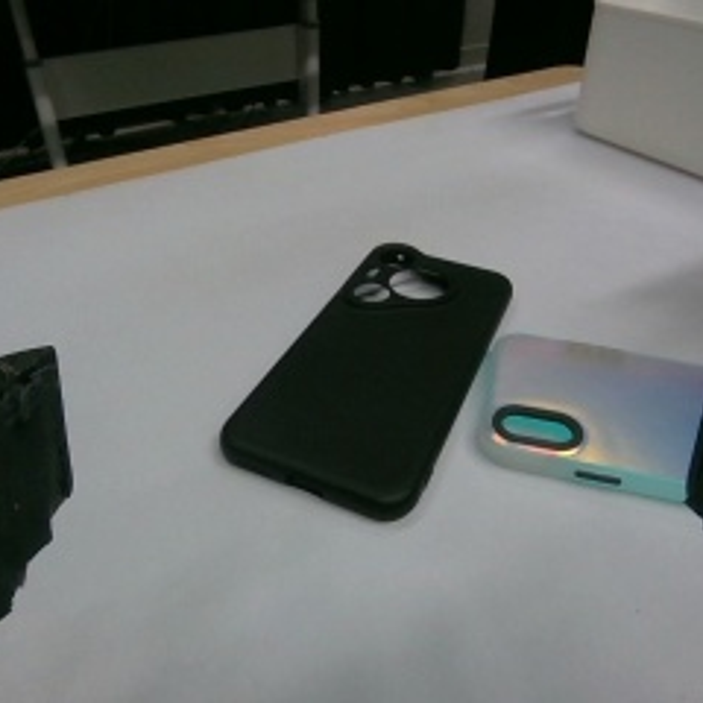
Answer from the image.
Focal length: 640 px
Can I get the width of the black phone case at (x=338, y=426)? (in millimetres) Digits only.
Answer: 73
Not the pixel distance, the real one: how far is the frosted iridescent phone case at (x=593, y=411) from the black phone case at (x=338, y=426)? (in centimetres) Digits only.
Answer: 10.0
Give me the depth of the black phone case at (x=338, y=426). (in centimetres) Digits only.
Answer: 23.8
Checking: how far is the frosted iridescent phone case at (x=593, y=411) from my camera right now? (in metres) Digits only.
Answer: 0.247
